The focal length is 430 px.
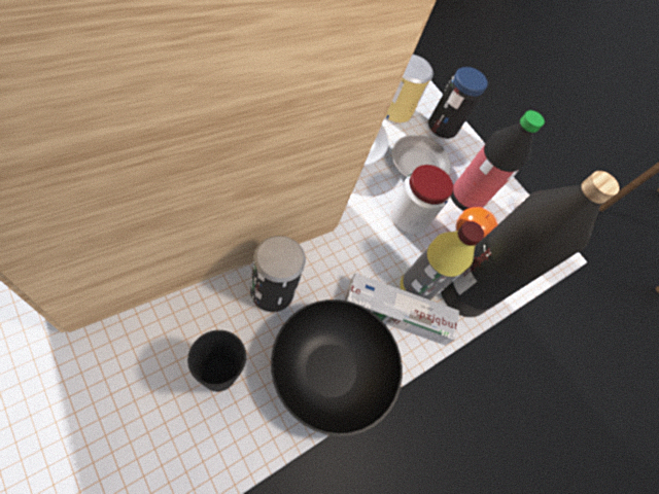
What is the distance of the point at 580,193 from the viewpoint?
0.464m

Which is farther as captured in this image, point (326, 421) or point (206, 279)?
point (206, 279)

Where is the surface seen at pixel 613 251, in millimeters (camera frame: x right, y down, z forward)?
(1119, 18, 1704)

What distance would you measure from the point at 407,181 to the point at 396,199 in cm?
4.3

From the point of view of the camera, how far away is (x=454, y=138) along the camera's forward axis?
0.885 metres

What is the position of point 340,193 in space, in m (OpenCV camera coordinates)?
(0.015, -0.075, 0.614)

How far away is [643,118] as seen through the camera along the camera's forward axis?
7.074 feet

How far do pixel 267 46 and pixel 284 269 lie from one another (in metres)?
0.277

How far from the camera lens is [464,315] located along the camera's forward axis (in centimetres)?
69.3

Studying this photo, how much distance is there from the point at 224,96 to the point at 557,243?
390mm

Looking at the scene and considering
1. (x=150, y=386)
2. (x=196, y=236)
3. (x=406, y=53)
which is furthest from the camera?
(x=150, y=386)

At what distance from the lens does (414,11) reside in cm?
37.4

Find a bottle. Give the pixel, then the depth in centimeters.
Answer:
(496,163), 68.5 centimeters

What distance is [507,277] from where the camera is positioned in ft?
1.871

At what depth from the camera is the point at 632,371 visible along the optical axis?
1470 millimetres

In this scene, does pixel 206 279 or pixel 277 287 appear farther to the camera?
pixel 206 279

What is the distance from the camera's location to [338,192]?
60.7 centimetres

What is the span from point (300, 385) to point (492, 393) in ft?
3.135

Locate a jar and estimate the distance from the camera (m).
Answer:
[421, 199], 0.668 m

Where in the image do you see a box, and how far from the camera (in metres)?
(405, 309), 0.645 metres

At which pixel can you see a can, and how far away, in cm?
(276, 273), 53.4 cm
